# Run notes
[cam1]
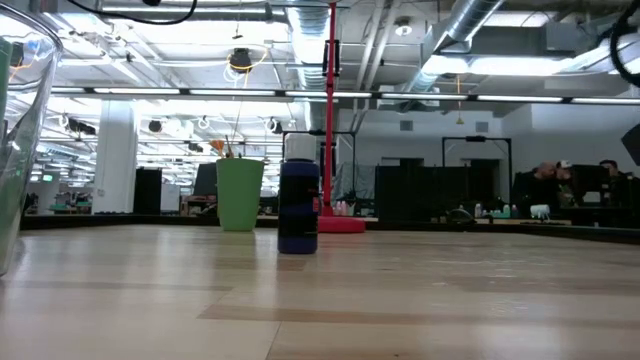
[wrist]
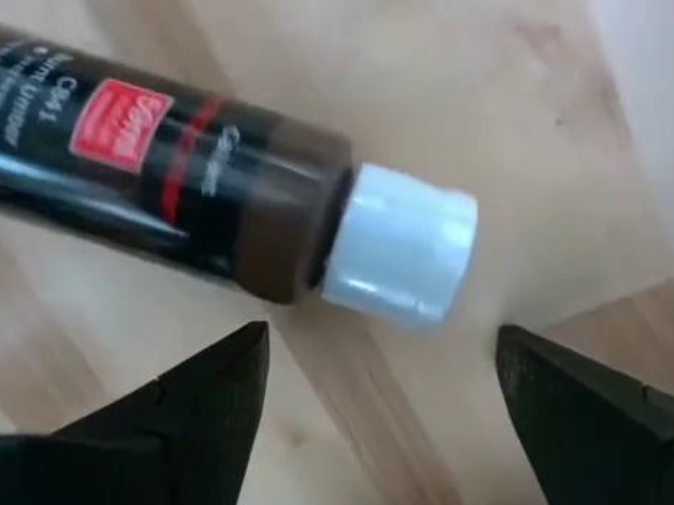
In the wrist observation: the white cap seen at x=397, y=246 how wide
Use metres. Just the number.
0.023
